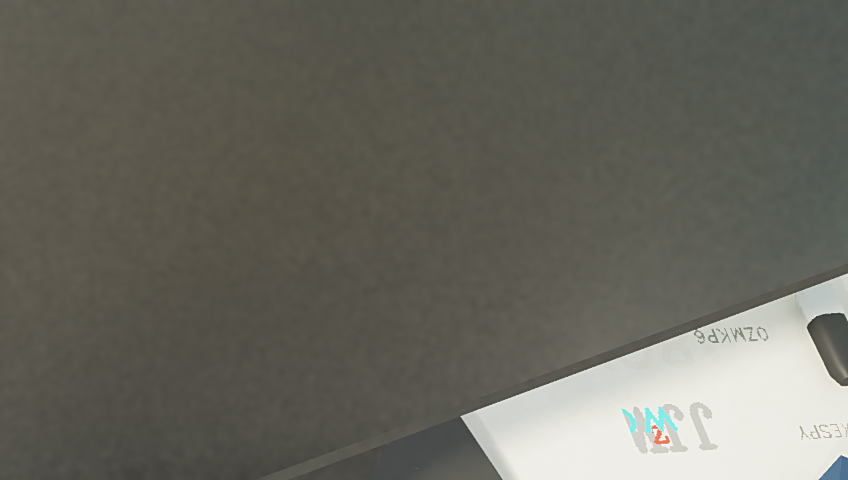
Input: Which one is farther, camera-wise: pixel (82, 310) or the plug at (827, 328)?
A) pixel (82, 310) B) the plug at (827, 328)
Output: B
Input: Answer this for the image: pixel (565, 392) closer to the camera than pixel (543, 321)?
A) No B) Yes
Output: A
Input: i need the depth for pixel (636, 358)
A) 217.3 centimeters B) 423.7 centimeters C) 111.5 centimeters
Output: C
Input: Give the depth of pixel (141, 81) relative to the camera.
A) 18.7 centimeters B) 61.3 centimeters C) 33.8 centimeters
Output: B
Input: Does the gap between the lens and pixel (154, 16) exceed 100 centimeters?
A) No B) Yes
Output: A
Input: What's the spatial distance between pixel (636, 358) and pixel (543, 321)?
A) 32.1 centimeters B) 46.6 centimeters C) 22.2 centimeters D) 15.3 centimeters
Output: C
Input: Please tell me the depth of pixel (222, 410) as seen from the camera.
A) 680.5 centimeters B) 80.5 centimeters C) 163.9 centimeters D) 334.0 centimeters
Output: B
